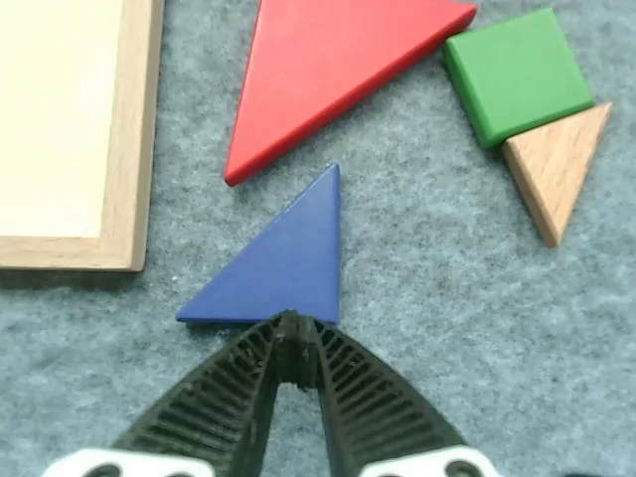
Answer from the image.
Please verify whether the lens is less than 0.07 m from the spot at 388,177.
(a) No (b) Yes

(a) No

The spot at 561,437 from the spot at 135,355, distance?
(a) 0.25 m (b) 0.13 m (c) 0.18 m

(b) 0.13 m

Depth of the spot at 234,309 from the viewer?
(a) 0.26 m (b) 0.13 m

(b) 0.13 m

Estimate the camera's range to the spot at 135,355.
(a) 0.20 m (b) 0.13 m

(b) 0.13 m

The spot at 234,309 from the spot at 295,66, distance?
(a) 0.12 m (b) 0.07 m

(b) 0.07 m

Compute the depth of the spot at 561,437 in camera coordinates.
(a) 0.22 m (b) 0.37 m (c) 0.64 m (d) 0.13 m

(d) 0.13 m

